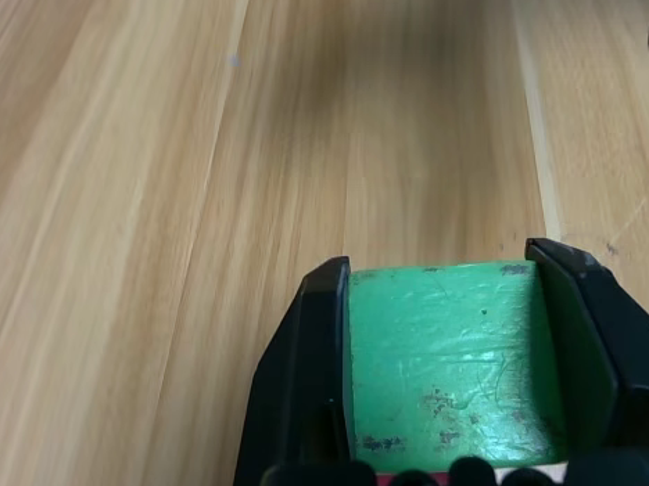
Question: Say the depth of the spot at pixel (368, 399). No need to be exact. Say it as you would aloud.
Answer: One hundred eight millimetres.

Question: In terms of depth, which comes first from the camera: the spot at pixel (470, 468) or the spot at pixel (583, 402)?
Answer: The spot at pixel (470, 468).

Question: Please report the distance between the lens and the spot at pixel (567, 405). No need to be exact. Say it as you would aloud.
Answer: One hundred one millimetres.

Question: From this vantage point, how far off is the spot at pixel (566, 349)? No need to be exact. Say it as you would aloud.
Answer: One hundred one millimetres.

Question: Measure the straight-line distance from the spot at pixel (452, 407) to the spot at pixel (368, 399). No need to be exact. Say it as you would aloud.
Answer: Seventeen millimetres.

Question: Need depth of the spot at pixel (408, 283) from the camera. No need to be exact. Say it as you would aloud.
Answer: One hundred nineteen millimetres.

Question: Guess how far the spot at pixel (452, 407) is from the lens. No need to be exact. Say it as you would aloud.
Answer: One hundred five millimetres.

